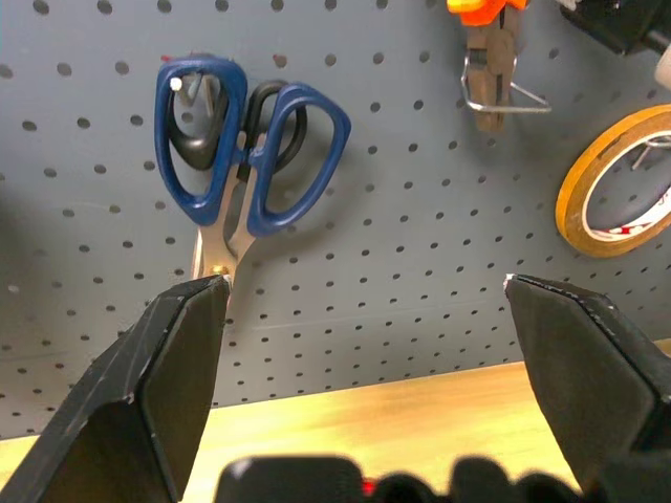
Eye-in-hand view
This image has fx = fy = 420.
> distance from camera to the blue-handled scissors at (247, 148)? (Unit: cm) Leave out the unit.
19.9
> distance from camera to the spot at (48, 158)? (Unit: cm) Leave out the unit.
20.8
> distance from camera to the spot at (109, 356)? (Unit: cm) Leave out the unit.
6.7
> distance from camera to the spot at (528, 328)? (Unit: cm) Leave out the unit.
9.6
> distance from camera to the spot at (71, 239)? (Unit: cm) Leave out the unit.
23.7
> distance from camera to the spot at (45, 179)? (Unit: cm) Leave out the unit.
21.5
